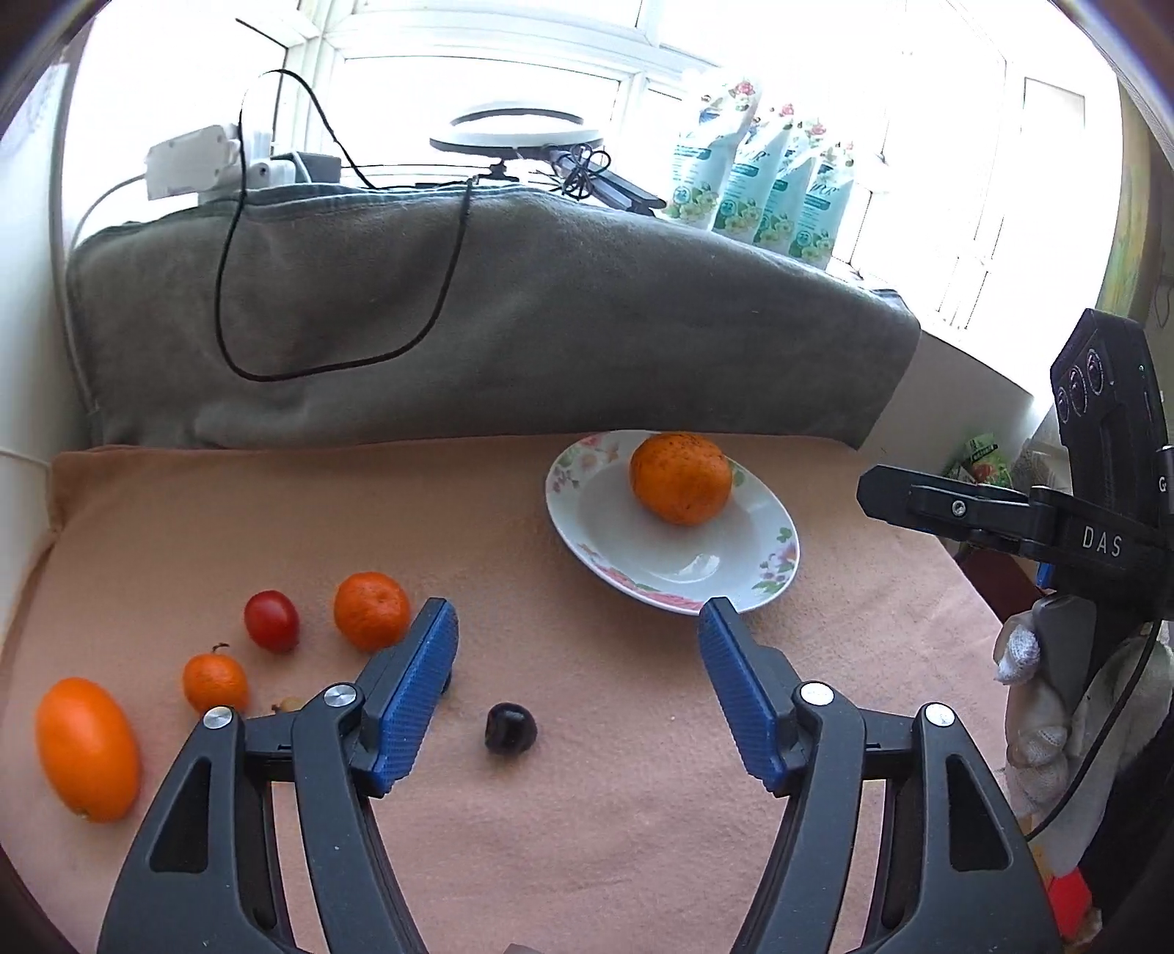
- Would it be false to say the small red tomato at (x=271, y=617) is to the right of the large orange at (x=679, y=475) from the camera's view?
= yes
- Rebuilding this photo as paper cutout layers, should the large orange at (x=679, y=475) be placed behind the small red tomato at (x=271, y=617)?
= yes
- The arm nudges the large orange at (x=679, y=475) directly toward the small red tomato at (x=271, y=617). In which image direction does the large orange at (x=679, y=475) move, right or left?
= left
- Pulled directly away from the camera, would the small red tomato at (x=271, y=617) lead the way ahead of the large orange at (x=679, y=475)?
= no
